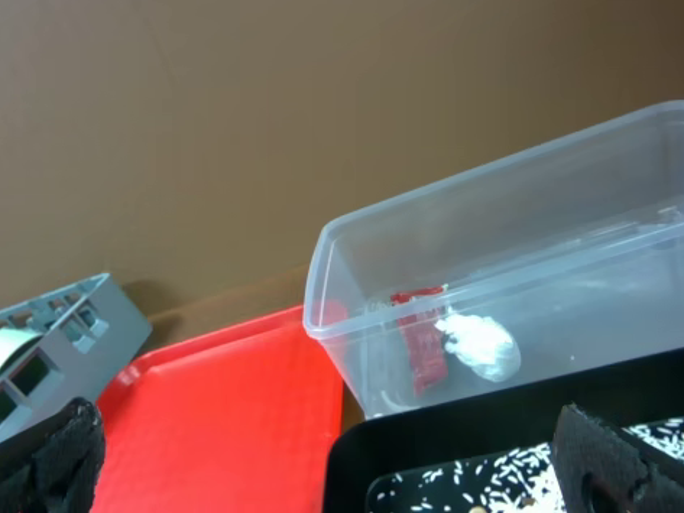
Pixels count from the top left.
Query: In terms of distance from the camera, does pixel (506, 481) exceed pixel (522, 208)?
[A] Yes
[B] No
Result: B
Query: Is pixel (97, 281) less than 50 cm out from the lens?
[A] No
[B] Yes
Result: A
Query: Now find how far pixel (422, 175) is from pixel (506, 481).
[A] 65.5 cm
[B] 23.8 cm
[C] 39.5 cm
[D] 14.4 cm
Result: C
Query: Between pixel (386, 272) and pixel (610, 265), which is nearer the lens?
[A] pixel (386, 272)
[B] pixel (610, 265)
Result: B
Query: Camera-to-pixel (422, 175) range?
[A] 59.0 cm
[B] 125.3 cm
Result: A
